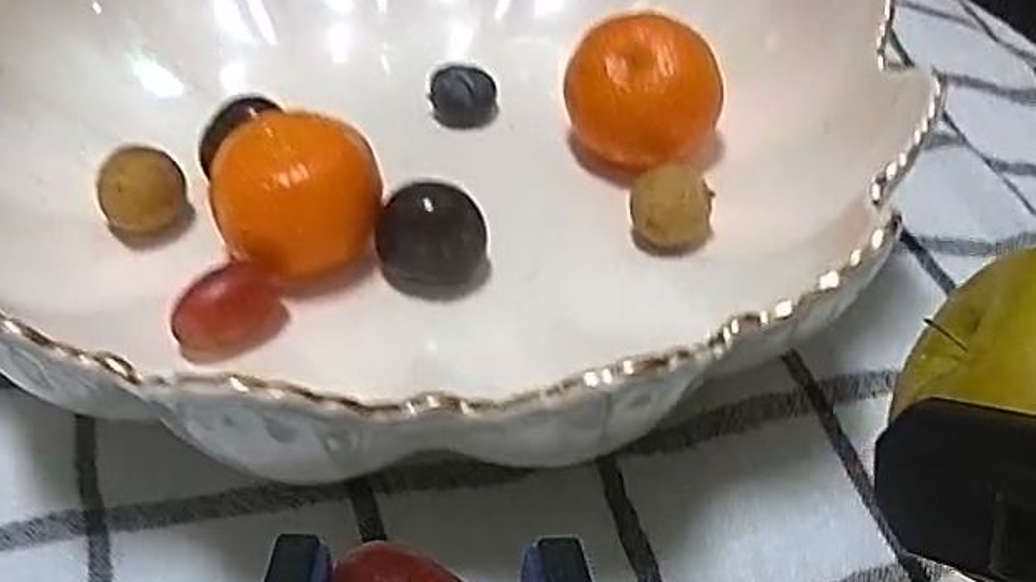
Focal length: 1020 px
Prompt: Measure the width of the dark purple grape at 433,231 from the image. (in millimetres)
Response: 28 millimetres

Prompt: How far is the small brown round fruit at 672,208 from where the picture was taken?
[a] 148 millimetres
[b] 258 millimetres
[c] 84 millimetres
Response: [b]

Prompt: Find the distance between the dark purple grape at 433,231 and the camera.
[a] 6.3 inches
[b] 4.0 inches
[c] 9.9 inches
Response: [c]

